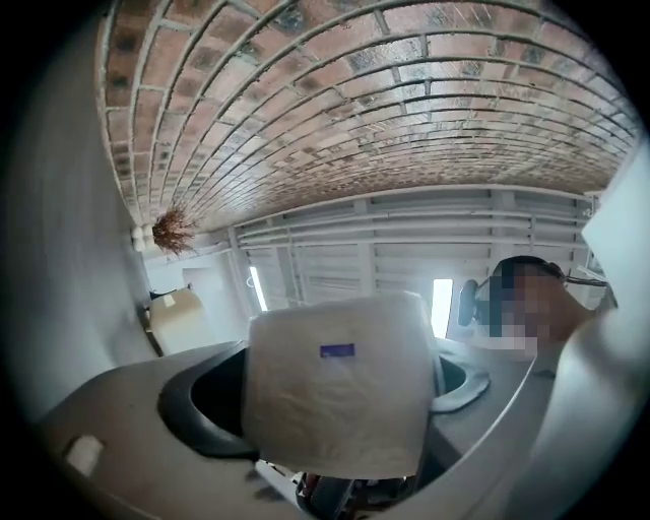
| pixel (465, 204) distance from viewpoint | 96.0 centimeters |
